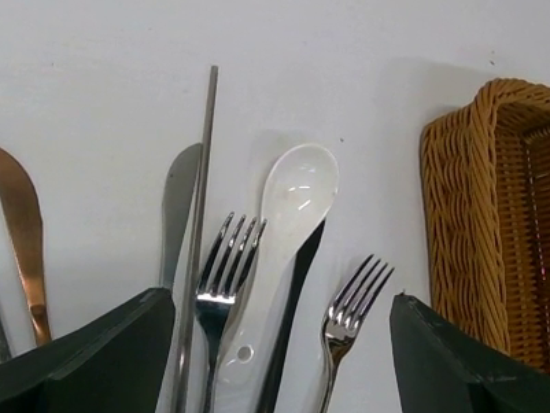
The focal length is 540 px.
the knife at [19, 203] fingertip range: 15cm
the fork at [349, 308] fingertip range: 18cm
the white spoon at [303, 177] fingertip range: 16cm
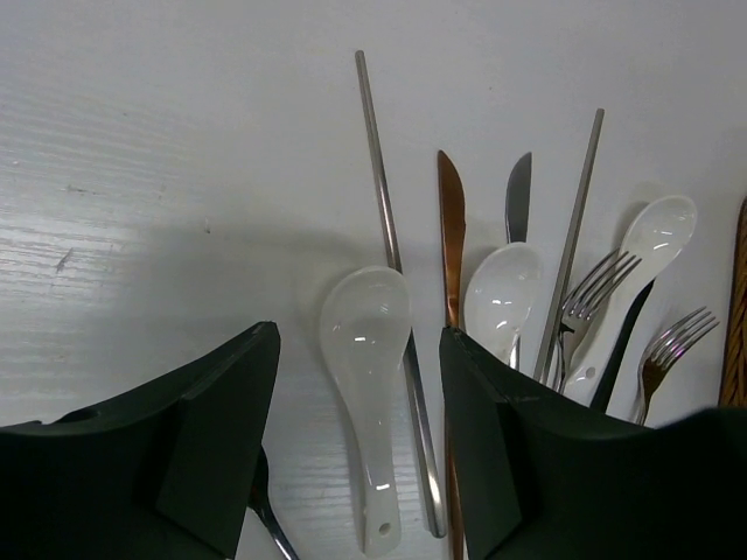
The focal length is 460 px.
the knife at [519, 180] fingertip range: 15cm
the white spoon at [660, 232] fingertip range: 22cm
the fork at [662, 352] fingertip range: 25cm
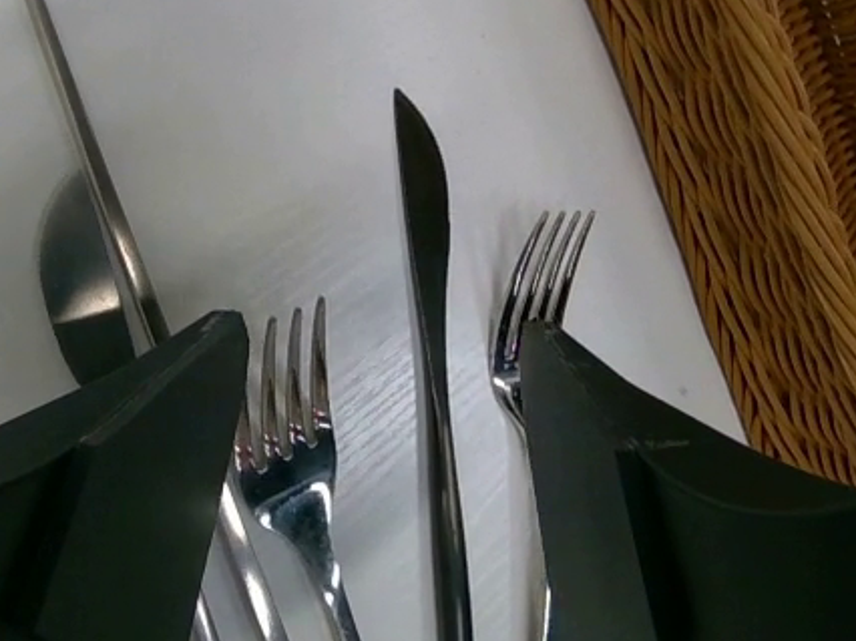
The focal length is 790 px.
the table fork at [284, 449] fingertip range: 6cm
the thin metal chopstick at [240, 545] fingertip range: 7cm
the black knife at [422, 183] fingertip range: 8cm
